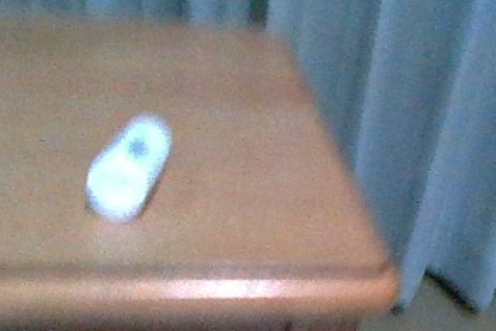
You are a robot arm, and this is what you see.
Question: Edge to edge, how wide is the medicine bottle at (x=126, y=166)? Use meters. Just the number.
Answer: 0.030

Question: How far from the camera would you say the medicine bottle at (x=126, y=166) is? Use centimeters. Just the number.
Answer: 33.2

